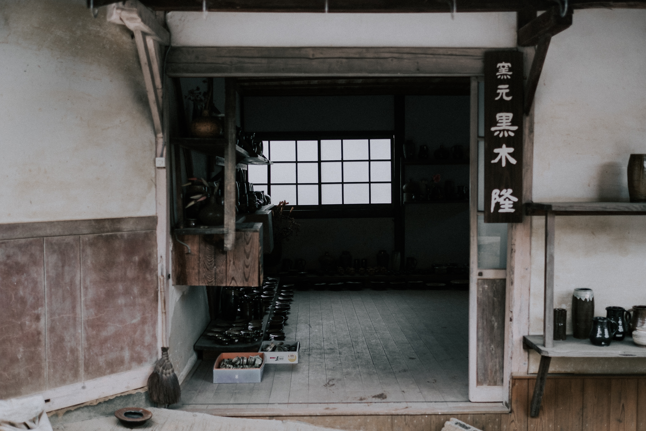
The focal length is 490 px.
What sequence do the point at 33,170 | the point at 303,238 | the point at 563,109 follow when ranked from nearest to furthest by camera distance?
the point at 33,170
the point at 563,109
the point at 303,238

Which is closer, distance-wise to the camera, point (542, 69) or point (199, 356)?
point (542, 69)

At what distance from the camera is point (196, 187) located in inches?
132

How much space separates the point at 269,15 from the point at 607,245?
2590 mm

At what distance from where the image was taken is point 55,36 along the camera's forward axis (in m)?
2.62

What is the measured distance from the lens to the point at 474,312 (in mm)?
3187

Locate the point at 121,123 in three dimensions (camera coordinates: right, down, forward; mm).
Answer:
(-1180, -536, 2865)

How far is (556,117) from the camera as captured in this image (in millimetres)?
3022

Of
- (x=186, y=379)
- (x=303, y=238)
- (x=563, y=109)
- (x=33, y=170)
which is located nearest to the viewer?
(x=33, y=170)

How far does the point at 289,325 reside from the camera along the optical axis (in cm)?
504

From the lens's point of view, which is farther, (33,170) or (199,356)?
(199,356)

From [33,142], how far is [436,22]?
2.42 m

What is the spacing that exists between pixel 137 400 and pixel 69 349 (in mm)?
528

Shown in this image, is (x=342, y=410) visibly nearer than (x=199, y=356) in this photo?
Yes

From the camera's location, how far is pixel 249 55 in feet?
9.84

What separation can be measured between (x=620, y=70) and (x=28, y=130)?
11.3ft

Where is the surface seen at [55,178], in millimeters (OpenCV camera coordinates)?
(-1439, -198, 2637)

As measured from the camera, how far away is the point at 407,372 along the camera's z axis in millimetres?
3670

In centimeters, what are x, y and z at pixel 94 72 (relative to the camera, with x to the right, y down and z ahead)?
(-129, -81, 277)

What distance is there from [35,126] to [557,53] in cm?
304

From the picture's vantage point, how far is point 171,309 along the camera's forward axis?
324 cm

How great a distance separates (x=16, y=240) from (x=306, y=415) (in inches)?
75.3

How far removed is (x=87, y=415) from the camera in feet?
9.17
